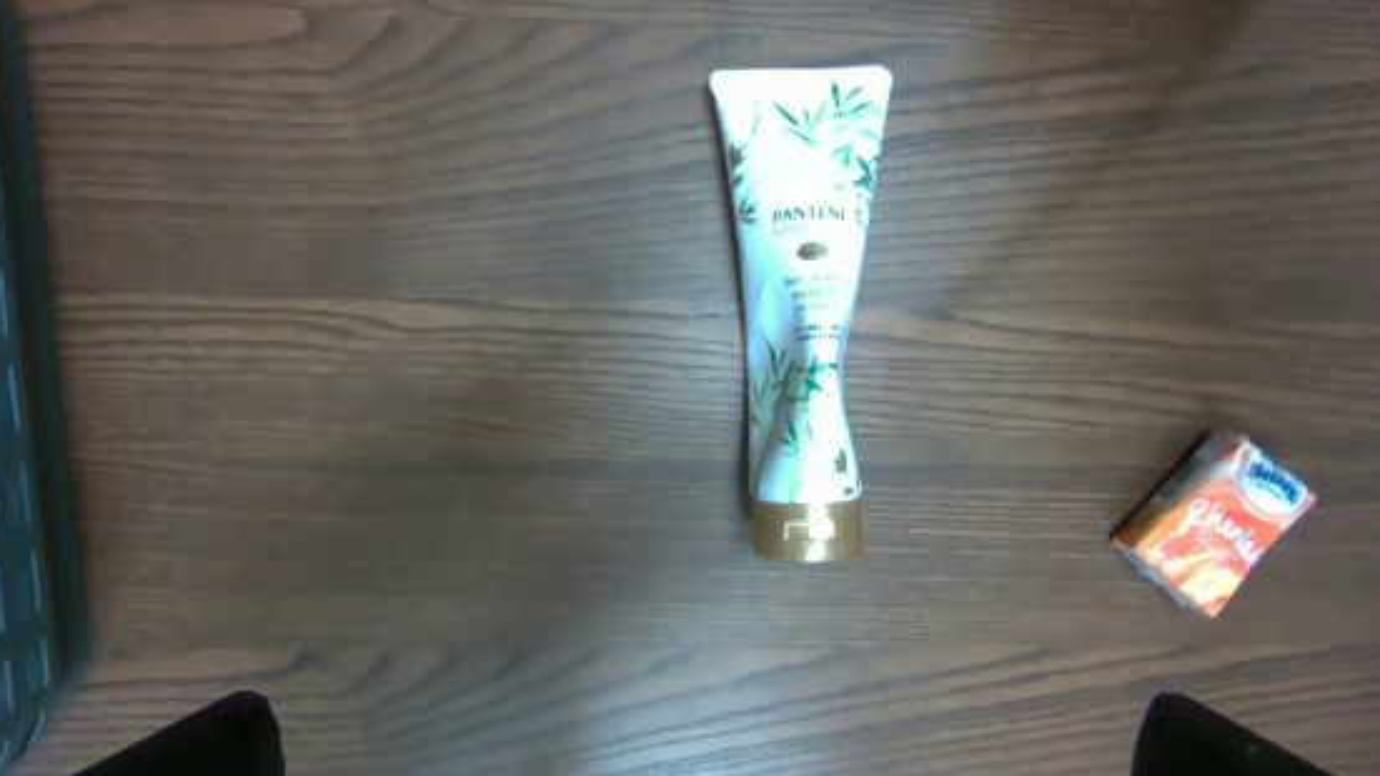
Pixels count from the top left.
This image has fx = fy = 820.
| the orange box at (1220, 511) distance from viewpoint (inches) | 14 |
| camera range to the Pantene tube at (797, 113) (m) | 0.34 |
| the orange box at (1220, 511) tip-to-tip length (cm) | 7 |
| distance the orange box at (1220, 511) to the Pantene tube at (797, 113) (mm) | 257 |
